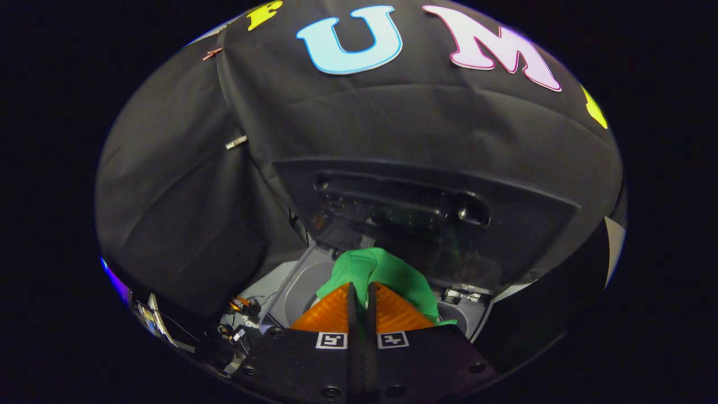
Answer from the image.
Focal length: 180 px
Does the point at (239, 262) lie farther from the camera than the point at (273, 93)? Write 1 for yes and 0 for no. 1
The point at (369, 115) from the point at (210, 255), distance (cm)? 120.7
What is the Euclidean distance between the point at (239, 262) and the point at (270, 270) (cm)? 31.8
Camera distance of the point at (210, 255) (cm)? 80.4
